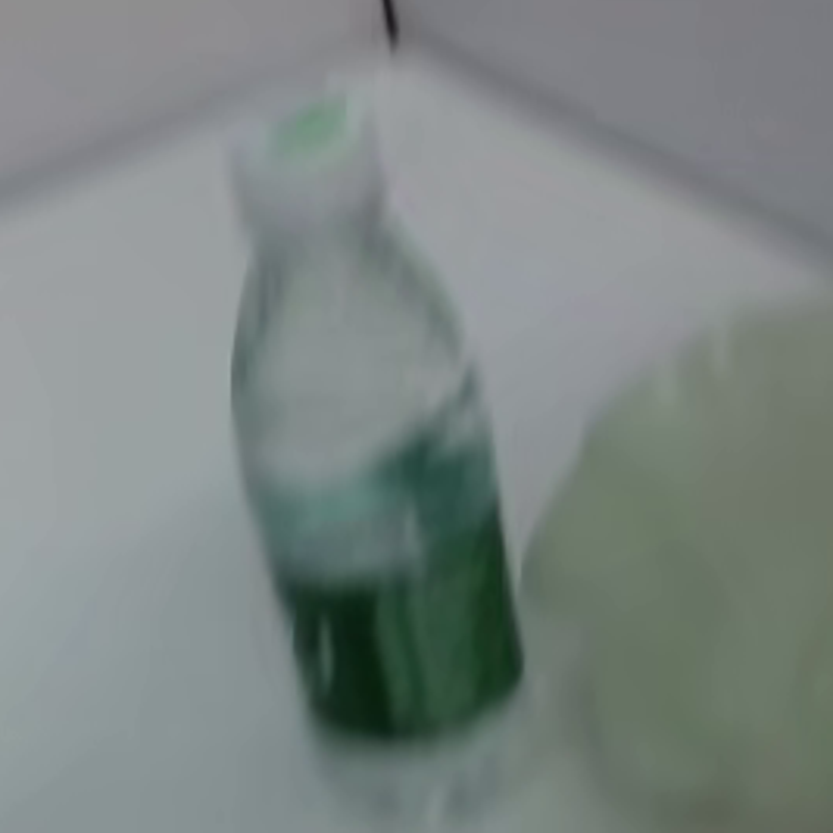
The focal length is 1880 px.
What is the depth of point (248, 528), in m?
0.617
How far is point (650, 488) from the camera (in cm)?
51.3
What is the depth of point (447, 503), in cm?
43.3
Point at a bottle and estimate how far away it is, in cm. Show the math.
Pixel: (372, 516)
Edge pixels: (271, 120), (447, 735)
Size in pixels = √((447 - 271)² + (735 - 120)²) = 640 px
True size ≈ 15.4 cm
Depth = focal length · true size / size in pixels = 1880 · 15.4 / 640 = 45.2 cm
